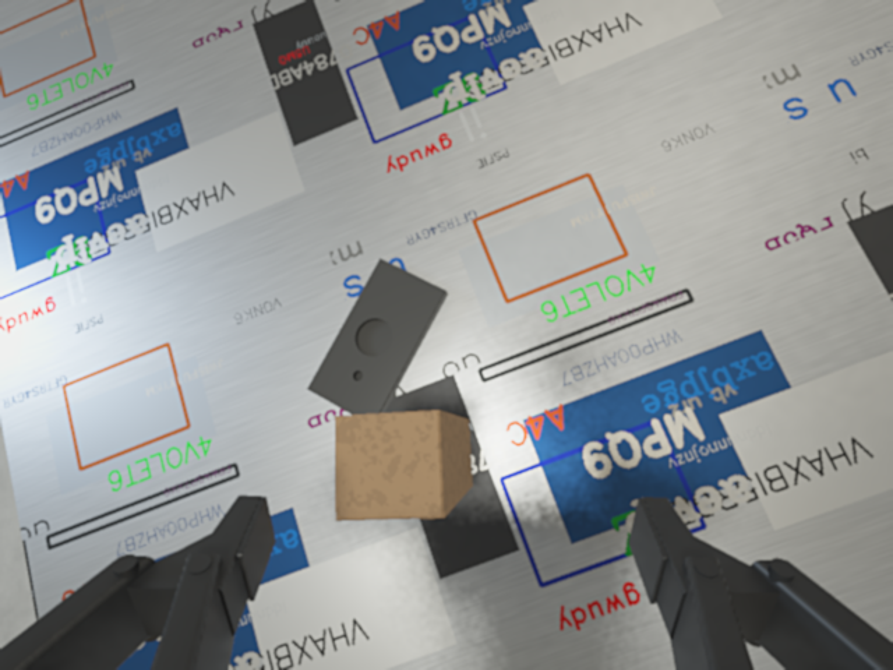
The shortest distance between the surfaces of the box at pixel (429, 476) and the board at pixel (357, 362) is 1.2 centimeters.
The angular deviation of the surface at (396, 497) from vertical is 90°.
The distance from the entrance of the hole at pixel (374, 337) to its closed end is 0.5 centimeters.
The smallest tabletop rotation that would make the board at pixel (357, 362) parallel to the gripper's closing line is 62°.
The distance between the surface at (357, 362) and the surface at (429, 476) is 13.1 centimeters.
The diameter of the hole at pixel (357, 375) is 0.6 centimeters.
